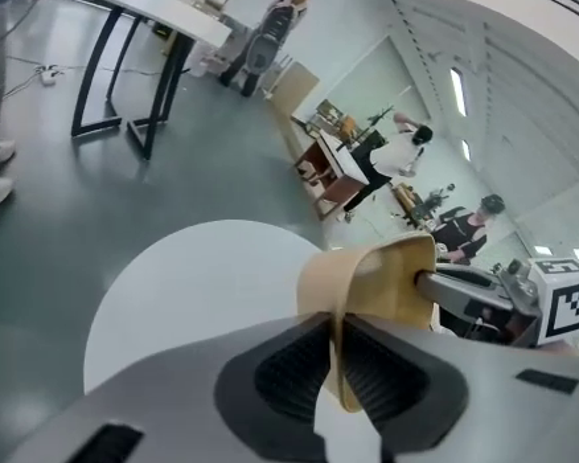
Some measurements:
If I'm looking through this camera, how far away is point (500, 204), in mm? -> Around 1079 mm.
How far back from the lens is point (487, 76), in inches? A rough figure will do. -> Around 54 in.
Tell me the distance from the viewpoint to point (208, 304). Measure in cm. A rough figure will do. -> Around 25 cm.
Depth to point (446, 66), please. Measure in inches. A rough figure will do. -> Around 84 in.
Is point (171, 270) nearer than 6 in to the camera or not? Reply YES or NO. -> NO.
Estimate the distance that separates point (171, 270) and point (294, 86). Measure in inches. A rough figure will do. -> Around 151 in.
